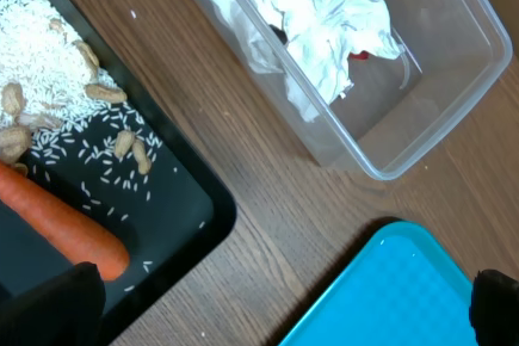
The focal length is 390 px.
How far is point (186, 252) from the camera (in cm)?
31.4
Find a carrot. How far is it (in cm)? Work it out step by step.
Pixel: (74, 234)
Opposite edges: (29, 223), (50, 193)
Span in pixels = √((50 - 29)² + (223 - 193)²) = 37 px
True span ≈ 2.4 cm
Distance from the camera = focal length · true span / span in pixels = 390 · 2.4 / 37 = 25.3 cm
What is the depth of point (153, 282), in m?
0.301
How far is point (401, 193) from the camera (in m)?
0.398
